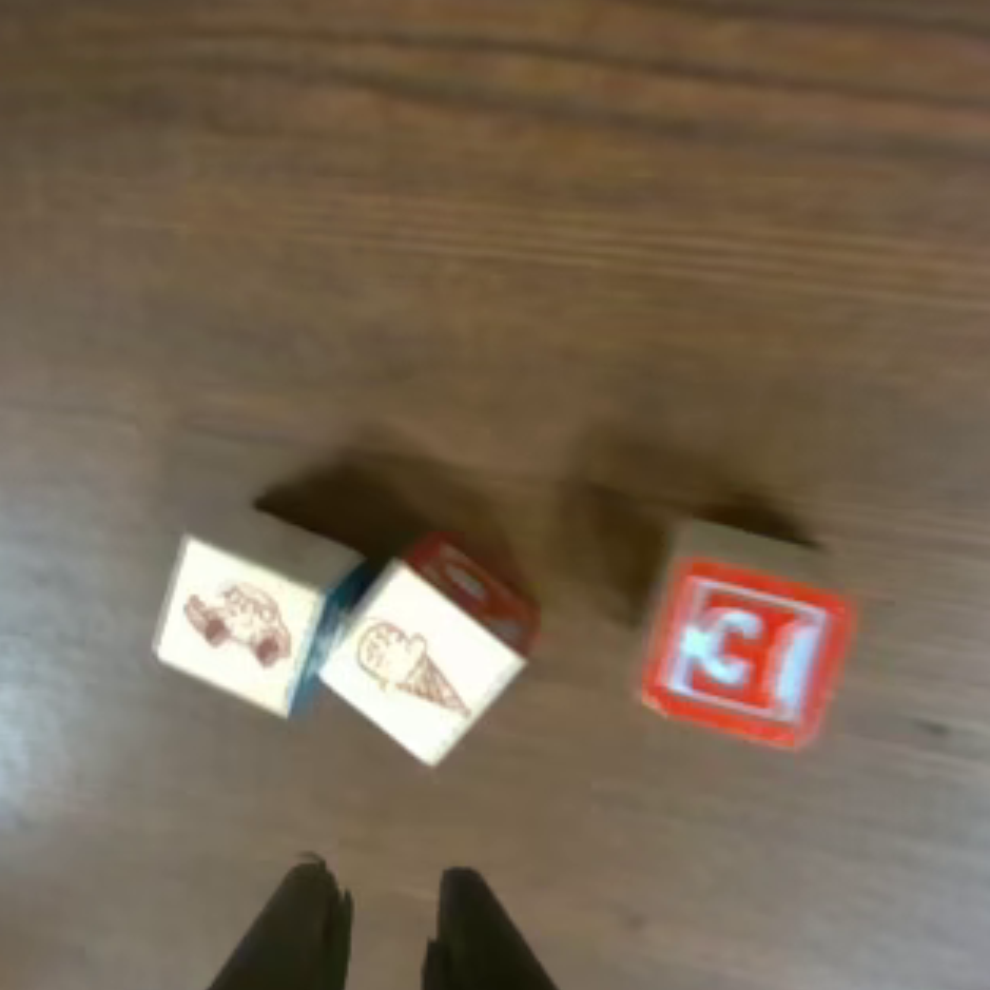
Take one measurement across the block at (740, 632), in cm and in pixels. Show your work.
Physical size ~ 3.3 cm
Endpoints: (651, 607), (840, 661)
Size in pixels = sqrt((840 - 651)**2 + (661 - 607)**2) = 197 px
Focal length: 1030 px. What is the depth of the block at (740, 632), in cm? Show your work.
Depth = focal length * physical size / size in pixels = 1030 * 3.3 / 197 = 17.3 cm
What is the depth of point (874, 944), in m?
0.218
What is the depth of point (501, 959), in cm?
7.3
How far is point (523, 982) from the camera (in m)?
0.070
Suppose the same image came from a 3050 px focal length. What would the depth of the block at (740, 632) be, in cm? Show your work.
Depth = focal length * physical size / size in pixels = 3050 * 3.3 / 197 = 51.1 cm
